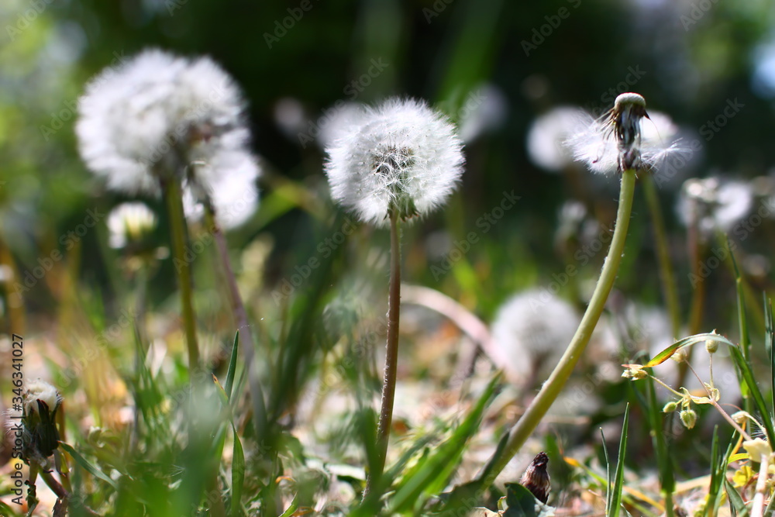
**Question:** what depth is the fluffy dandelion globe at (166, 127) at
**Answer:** roughly 25 cm

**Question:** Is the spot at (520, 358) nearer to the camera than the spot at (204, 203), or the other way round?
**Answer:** the spot at (204, 203)

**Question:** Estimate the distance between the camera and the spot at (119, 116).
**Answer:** roughly 26 cm

